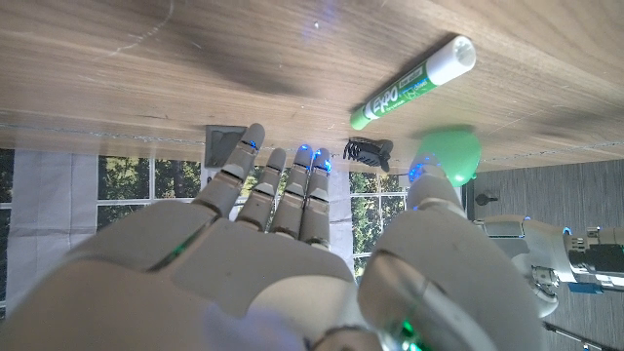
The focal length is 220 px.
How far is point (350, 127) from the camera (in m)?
0.285
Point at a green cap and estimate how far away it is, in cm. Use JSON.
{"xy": [361, 120], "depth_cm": 21.4}
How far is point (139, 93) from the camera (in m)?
0.200
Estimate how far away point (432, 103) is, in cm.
20.9
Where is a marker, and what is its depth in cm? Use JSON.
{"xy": [451, 61], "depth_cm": 12.3}
